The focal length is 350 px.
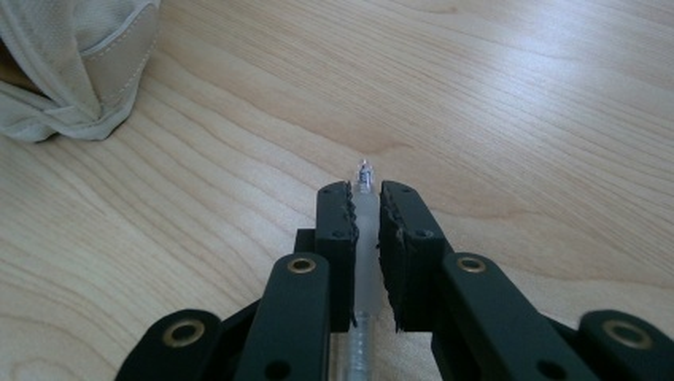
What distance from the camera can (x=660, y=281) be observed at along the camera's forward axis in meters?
0.116

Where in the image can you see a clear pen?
(363, 175)

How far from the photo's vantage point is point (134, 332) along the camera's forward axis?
102 millimetres

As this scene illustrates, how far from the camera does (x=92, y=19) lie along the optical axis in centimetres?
10.3

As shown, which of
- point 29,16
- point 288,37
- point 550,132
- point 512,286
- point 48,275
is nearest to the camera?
point 512,286

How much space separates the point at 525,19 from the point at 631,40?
54mm

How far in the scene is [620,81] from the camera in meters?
0.163

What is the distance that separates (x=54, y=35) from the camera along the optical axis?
9.4 centimetres

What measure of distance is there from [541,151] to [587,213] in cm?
2.9

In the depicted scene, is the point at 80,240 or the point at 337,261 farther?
the point at 80,240

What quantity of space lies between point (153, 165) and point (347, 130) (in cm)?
7.6

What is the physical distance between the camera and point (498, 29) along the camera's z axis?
178mm

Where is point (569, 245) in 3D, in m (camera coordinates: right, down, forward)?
(0.083, 0.020, 0.121)

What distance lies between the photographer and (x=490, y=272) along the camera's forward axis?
0.068 meters

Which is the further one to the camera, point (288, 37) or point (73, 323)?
point (288, 37)

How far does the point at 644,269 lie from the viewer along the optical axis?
0.118m

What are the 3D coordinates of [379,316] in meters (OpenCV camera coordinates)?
(0.011, 0.032, 0.088)

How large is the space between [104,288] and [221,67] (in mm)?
101
